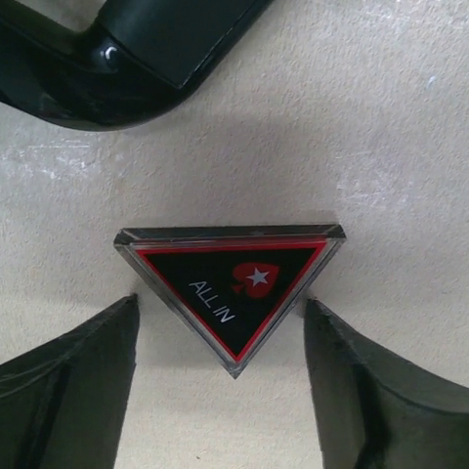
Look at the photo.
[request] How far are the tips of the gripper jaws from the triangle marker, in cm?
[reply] 2.0
